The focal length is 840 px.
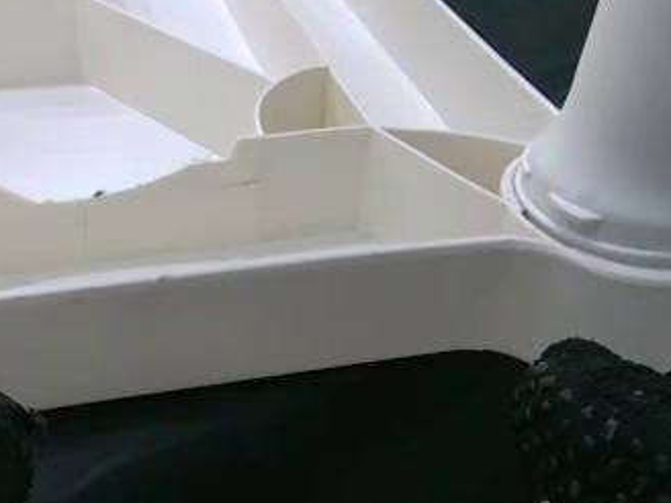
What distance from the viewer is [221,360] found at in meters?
0.171

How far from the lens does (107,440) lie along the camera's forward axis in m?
0.163

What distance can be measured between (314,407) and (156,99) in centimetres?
13.4

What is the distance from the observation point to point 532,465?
9.8 cm

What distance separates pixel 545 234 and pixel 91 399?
0.321 ft

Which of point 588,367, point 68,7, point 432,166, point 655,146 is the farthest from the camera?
point 68,7

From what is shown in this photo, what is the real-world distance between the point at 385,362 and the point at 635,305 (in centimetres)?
5.0

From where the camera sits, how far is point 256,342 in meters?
0.171

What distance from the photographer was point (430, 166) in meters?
0.197

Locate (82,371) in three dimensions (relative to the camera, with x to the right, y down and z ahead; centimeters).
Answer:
(-5.1, 2.4, 16.3)

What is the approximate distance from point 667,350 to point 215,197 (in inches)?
4.13

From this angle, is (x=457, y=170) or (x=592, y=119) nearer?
(x=592, y=119)

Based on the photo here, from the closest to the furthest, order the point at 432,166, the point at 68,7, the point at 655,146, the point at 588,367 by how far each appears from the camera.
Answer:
the point at 588,367
the point at 655,146
the point at 432,166
the point at 68,7

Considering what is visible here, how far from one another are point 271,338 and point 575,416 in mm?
90

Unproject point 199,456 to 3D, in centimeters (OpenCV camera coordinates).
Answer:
(-2.8, 4.2, 16.7)

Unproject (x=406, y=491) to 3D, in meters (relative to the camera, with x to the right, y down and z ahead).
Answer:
(0.016, 0.057, 0.199)

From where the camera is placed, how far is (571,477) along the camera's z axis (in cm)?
8.9

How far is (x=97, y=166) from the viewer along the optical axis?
24.8 cm

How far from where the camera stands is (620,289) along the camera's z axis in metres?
0.170

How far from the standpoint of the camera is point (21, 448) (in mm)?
91

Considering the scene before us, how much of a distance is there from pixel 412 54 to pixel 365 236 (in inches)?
3.96

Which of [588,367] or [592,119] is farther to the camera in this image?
[592,119]

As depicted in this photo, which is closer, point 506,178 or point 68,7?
point 506,178
